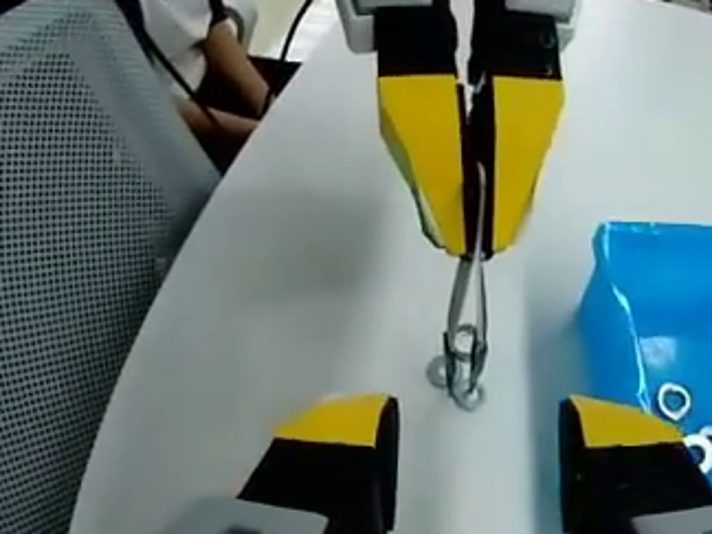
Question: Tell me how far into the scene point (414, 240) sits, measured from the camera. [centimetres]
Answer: That's 25.2 cm.

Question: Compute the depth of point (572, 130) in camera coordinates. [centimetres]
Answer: Estimated at 30.4 cm.

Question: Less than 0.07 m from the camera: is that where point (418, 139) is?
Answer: no

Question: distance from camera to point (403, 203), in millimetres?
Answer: 270 mm, roughly.

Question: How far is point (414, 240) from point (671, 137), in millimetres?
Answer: It's about 234 mm.

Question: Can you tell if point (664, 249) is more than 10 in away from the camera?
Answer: no

